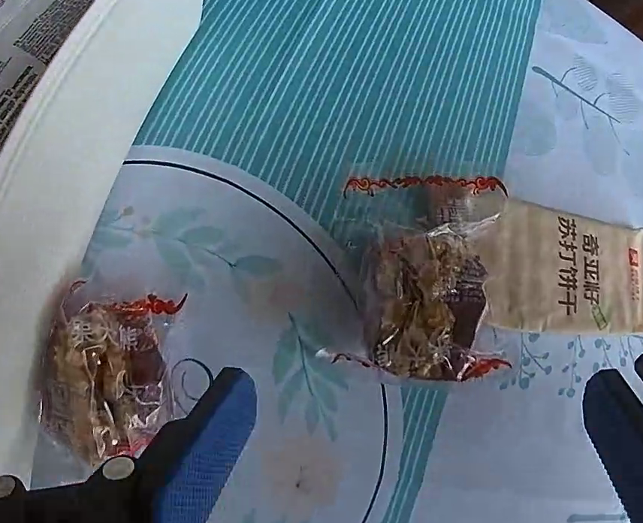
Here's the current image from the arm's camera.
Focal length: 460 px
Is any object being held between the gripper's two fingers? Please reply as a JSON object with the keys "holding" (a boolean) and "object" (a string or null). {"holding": false, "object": null}
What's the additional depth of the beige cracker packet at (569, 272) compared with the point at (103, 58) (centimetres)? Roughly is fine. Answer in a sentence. The beige cracker packet at (569, 272) is farther from the camera than the point at (103, 58) by 8 centimeters.
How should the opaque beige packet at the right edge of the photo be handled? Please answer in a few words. Grip gently to avoid crushing the contents.
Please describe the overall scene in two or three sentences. Two transparent packets of brownish food with red decorative edging and an opaque beige packet with Chinese lettering lie on a surface covered with a teal, white and pale blue leaf-patterned cloth. A smooth white object runs along the left side, with printed paper visible beyond it in the upper corner. Parts of a black and blue gripper appear along the lower edge.
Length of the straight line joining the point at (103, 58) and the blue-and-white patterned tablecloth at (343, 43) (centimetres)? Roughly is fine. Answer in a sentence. The blue-and-white patterned tablecloth at (343, 43) lies at a distance from the point at (103, 58) of about 12 centimeters.
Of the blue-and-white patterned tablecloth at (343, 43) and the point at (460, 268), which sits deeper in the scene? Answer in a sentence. Between the blue-and-white patterned tablecloth at (343, 43) and the point at (460, 268), the more distant from the lens is the blue-and-white patterned tablecloth at (343, 43).
